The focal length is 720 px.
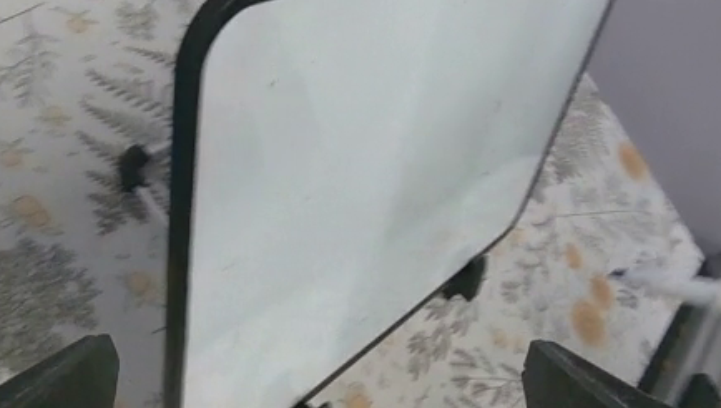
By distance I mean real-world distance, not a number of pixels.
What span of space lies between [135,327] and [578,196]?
41.4 centimetres

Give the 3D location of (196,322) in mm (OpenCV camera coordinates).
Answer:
(-51, 37, 220)

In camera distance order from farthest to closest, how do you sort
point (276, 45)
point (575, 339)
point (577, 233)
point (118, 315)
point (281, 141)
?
point (577, 233), point (575, 339), point (118, 315), point (281, 141), point (276, 45)

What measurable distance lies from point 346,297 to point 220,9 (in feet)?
0.56

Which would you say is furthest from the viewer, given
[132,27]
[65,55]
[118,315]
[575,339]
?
[575,339]

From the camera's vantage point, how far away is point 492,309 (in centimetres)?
48.3

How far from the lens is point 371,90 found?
0.24 metres

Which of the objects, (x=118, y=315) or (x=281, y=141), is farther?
(x=118, y=315)

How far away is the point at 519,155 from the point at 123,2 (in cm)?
23.3

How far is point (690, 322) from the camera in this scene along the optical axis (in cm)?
64.4

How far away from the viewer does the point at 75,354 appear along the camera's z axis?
0.12 meters

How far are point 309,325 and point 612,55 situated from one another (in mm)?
574

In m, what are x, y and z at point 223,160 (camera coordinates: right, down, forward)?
(-0.036, -0.011, 0.189)

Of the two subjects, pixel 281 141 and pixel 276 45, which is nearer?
pixel 276 45

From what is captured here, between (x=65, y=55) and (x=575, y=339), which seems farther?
(x=575, y=339)

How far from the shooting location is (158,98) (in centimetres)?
38.0

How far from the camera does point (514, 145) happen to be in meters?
0.39

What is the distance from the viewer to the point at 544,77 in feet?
1.22

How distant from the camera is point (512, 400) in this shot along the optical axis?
1.504ft

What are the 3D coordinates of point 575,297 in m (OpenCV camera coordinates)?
(0.164, 0.072, 0.548)

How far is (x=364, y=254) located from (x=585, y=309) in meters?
0.31

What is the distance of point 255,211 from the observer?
215mm

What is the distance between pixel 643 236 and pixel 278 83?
54.1cm
